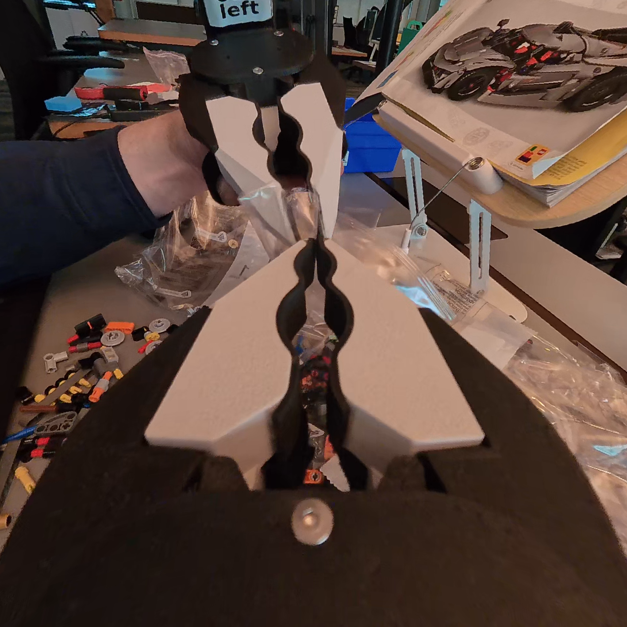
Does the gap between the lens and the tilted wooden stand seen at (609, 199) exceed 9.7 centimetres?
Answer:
Yes
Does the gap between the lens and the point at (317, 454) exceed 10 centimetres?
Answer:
Yes
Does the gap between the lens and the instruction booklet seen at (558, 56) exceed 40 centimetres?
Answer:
No
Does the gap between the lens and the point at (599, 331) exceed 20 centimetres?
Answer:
Yes
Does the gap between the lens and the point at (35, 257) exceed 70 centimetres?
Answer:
No
